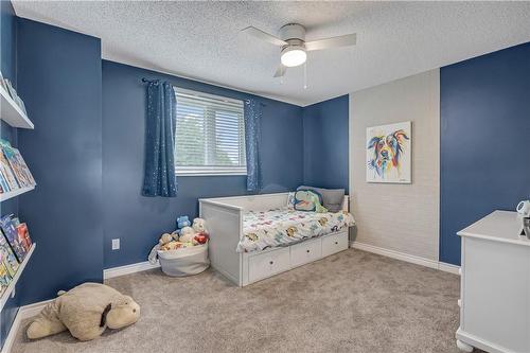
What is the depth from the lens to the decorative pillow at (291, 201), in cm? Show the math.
Opposite edges: (291, 191), (290, 209)
Real size across the view ≈ 28.5 cm
Size in pixels = √((291 - 290)² + (209 - 191)²) = 18 px
Focal length ≈ 250 px
Distance = focal length · real size / size in pixels = 250 · 28.5 / 18 = 395.8 cm
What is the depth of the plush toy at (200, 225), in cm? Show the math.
Opposite edges: (191, 225), (205, 225)
Real size across the view ≈ 17.4 cm
Size in pixels = 205 - 191 = 14 px
Distance = focal length · real size / size in pixels = 250 · 17.4 / 14 = 310.7 cm
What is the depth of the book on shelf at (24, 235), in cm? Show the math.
Opposite edges: (19, 223), (28, 251)
Real size across the view ≈ 19.4 cm
Size in pixels = √((28 - 19)² + (251 - 223)²) = 29 px
Distance = focal length · real size / size in pixels = 250 · 19.4 / 29 = 167.2 cm
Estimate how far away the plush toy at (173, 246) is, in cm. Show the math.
Opposite edges: (160, 248), (183, 243)
Real size across the view ≈ 26.2 cm
Size in pixels = √((183 - 160)² + (248 - 243)²) = 24 px
Distance = focal length · real size / size in pixels = 250 · 26.2 / 24 = 272.9 cm
